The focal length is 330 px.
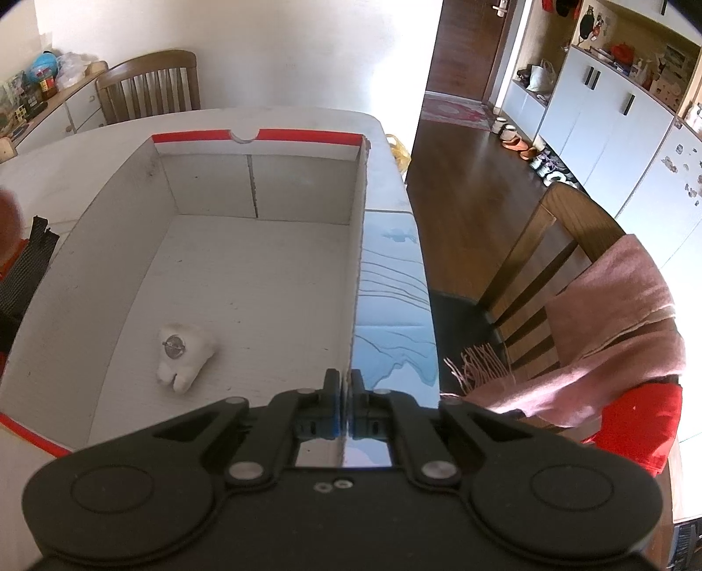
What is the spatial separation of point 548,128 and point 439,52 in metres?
1.107

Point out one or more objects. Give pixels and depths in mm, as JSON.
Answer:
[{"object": "small white plush toy", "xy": [181, 356], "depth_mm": 212}, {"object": "pink scarf", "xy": [614, 334], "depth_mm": 320}]

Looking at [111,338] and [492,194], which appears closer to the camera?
[111,338]

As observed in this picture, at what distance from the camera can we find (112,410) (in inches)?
7.49

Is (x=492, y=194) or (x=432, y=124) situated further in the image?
(x=432, y=124)

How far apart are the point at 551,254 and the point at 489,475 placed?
172.1 centimetres

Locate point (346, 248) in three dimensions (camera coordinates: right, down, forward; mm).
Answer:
(3, -51, 309)

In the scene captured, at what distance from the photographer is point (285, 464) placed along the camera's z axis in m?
0.061

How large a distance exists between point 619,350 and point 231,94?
4.445 feet

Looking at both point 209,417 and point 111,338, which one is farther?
point 111,338

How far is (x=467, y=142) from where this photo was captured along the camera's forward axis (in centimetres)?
196.4

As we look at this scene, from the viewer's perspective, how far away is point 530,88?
6.025ft

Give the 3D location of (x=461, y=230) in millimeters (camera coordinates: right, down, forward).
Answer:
(555, -339, 1436)

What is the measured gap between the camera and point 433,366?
10.13 inches

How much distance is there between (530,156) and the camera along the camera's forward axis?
1910 mm

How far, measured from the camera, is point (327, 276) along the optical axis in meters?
0.290

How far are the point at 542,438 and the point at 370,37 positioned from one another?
1.248 meters

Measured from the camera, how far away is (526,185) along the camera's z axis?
1748 millimetres
